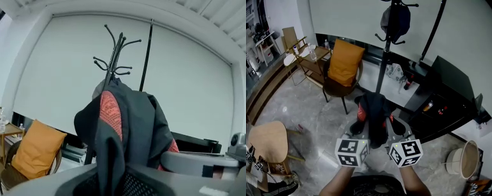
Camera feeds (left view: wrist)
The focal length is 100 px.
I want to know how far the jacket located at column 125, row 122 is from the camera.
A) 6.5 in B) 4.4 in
B)

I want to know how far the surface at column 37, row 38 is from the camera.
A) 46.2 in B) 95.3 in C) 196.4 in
A)

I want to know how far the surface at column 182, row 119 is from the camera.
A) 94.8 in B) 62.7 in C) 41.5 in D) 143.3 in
C)

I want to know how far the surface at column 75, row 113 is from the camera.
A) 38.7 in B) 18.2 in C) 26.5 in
A)

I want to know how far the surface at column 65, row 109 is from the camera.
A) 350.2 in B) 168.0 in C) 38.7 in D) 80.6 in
C)

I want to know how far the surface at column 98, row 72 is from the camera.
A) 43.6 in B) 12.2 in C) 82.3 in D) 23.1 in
A)

